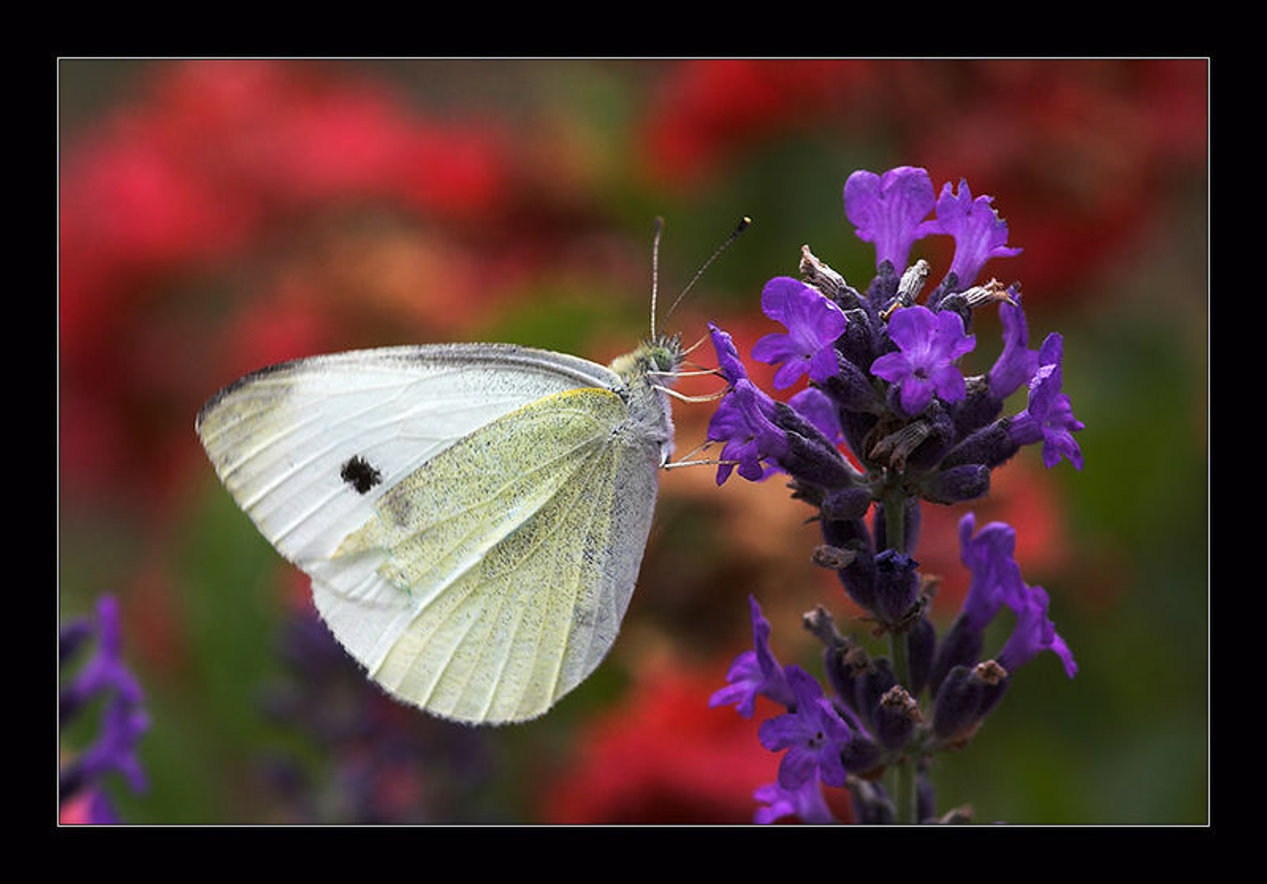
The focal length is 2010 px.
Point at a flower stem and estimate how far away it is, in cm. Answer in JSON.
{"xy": [900, 658], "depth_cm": 11.2}
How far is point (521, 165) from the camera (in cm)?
19.1
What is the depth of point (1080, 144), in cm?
17.2
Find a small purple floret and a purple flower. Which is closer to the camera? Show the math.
Small purple floret: at (800, 333), depth: about 10.9 cm
Purple flower: at (114, 710), depth: about 13.1 cm
Comparison: 10.9 < 13.1
Answer: small purple floret
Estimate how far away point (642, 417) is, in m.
0.139
